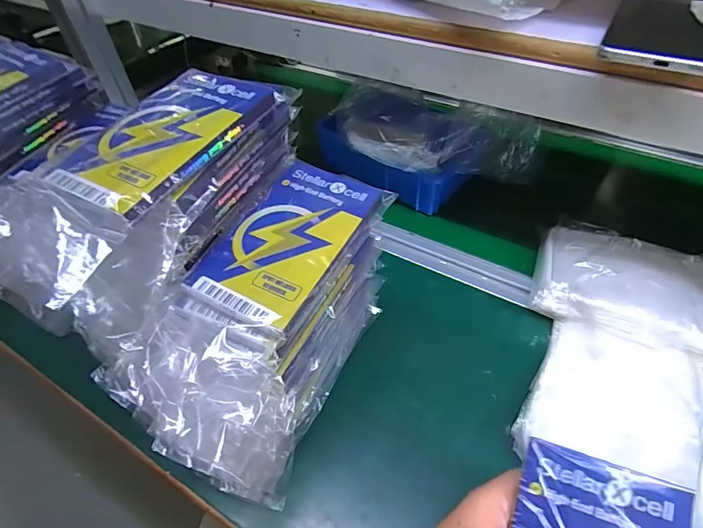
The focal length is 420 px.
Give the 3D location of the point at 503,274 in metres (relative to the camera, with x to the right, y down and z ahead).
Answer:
(0.167, 0.012, 0.459)

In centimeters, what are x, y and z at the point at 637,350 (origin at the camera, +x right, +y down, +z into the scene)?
(25.1, 7.6, 36.8)

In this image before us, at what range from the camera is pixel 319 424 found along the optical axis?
33.0cm

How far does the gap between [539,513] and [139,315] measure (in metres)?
0.255

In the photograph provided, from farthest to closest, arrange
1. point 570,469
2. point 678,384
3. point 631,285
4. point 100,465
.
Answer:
point 100,465
point 631,285
point 678,384
point 570,469

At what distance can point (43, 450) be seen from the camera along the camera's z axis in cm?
107.5

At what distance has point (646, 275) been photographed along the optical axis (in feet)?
1.281

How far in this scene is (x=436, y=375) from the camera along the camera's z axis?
371 millimetres

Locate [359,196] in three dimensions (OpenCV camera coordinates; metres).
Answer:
(0.006, -0.050, 0.308)

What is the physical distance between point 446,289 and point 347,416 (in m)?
0.177

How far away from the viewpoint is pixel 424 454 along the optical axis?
32.5 centimetres

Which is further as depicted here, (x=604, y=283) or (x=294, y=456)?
(x=604, y=283)

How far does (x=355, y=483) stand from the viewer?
1.029ft

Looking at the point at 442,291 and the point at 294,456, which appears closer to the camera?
the point at 294,456

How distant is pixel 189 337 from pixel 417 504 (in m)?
0.203

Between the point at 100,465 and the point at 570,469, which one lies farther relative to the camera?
the point at 100,465

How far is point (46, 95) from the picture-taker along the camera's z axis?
39.9 centimetres

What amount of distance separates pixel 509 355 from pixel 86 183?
0.358 meters

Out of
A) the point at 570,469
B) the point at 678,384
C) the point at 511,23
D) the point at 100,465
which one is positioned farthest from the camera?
the point at 100,465

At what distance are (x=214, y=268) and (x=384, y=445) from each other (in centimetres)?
18.8

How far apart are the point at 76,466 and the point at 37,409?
0.177 metres

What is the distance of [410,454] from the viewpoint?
1.064ft

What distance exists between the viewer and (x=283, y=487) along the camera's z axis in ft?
1.035
